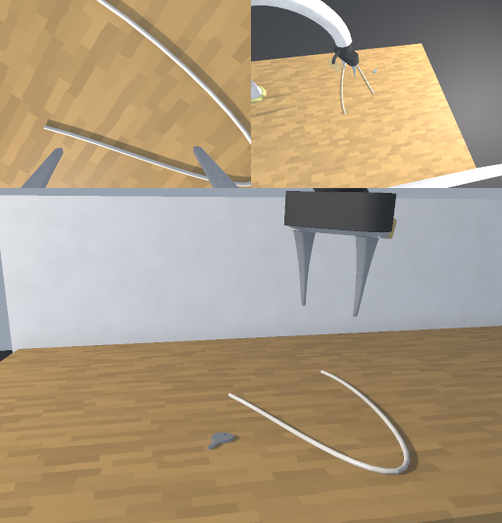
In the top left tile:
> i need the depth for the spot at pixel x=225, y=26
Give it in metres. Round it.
Approx. 0.18 metres
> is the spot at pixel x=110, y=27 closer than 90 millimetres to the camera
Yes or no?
No
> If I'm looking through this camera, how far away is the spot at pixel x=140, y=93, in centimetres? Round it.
Approx. 21 centimetres
